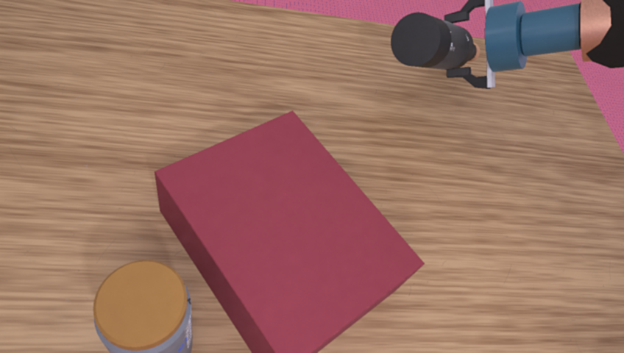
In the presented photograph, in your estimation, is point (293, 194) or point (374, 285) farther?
point (293, 194)

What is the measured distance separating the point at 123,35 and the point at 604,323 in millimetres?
711

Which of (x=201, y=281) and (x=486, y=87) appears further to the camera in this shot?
(x=486, y=87)

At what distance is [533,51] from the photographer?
1.777 feet

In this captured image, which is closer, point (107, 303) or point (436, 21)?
point (107, 303)

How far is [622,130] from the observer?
1726mm

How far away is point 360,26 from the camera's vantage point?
0.739 meters

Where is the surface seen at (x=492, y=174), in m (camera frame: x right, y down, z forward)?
(0.249, -0.003, 0.620)

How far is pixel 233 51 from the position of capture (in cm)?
64.5

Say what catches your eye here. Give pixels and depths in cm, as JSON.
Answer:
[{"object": "jar", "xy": [143, 309], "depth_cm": 30.0}, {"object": "bottle", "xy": [432, 43], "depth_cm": 50.6}, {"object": "box", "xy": [283, 236], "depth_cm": 41.4}]

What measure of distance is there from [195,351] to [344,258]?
0.536ft

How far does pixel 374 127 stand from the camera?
0.622 m

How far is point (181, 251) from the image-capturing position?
468 millimetres

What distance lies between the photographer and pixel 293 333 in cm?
36.8

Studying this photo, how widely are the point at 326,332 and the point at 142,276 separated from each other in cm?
15.6

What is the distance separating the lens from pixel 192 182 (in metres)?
0.425

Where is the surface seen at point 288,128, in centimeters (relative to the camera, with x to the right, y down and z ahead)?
(-2.5, -5.2, 48.6)

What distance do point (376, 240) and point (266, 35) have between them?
1.283 feet
